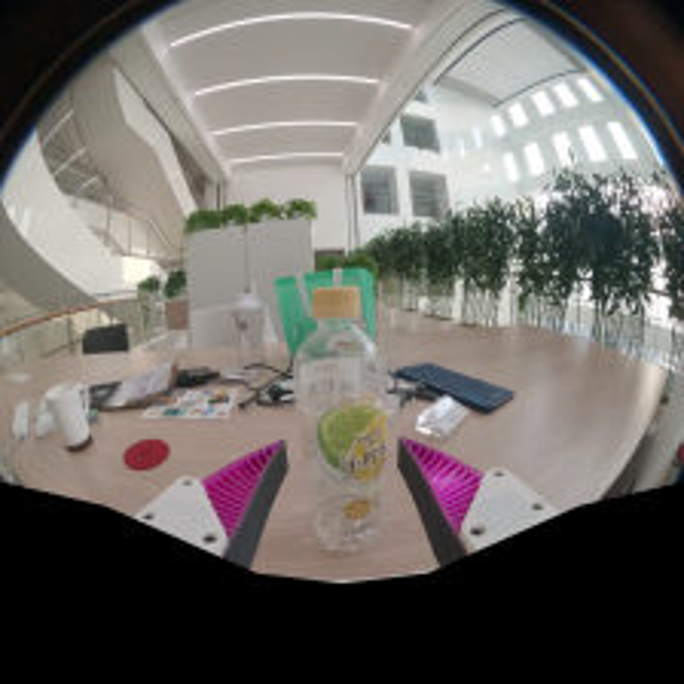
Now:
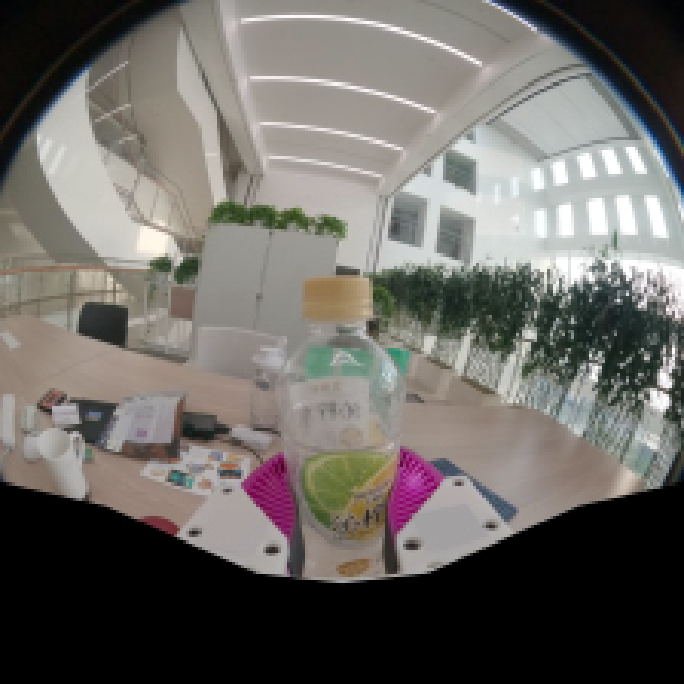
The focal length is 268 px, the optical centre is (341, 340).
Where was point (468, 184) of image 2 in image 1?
[431, 144]
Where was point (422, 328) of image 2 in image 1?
[413, 287]
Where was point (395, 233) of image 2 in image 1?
[371, 207]
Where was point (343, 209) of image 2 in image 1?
[312, 194]
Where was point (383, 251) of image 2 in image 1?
[362, 227]
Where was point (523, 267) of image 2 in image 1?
[493, 203]
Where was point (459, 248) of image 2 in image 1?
[437, 207]
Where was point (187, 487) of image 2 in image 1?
[180, 415]
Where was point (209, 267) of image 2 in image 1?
[194, 274]
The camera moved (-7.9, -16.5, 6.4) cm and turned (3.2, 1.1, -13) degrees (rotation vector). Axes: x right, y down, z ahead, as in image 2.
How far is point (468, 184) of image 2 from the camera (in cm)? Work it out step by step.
Same point in image 1: (431, 144)
Lens distortion: too large to triangulate
Estimated depth ≈ 512.3 cm
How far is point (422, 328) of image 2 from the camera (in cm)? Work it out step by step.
Same point in image 1: (413, 287)
Lens distortion: small
Corrected for the turn = (413, 287) rotated by (-3.2, -1.1, 13) degrees = (415, 319)
Shift in y = 319 − 328 = -9 px, too small to triangulate
Estimated depth ≈ 440.6 cm
